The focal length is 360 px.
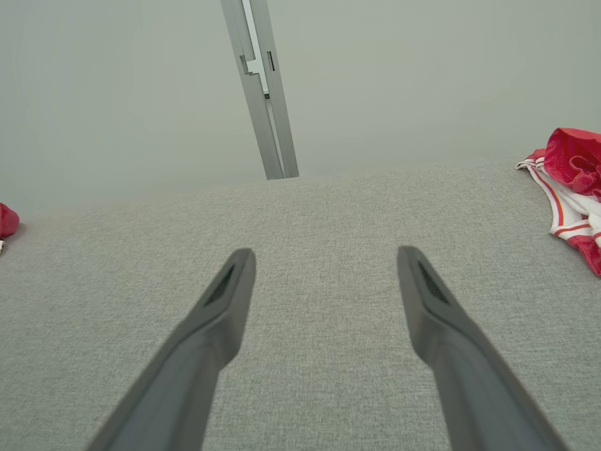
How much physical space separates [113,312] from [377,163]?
1.990 feet

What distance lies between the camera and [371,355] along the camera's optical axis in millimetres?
216

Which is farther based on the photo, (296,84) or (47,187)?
(47,187)

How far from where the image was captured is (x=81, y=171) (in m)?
0.870

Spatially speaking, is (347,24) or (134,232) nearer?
(134,232)

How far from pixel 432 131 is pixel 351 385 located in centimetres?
63.4

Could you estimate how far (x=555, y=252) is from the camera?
261 millimetres

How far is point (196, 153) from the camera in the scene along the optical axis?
81.0 centimetres

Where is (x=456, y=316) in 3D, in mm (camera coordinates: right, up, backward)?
(35, -21, -80)

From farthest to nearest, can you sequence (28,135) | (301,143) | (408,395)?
1. (28,135)
2. (301,143)
3. (408,395)

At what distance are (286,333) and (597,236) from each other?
22.7cm

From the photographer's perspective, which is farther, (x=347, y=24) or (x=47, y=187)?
(x=47, y=187)

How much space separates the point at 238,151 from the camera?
79.5 cm

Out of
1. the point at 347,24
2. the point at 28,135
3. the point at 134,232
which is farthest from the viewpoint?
the point at 28,135

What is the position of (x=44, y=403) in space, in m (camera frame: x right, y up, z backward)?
(-0.169, -0.117, -0.234)

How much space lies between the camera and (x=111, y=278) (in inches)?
13.11

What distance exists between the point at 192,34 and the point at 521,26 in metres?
0.596

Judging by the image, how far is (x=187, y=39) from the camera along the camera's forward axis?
689 mm

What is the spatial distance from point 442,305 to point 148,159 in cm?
85.8

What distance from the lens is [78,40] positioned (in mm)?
713

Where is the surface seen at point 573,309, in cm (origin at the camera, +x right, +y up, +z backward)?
(17.2, -5.3, -21.6)

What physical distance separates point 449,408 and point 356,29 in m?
0.696

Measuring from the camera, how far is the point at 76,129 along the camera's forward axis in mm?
815
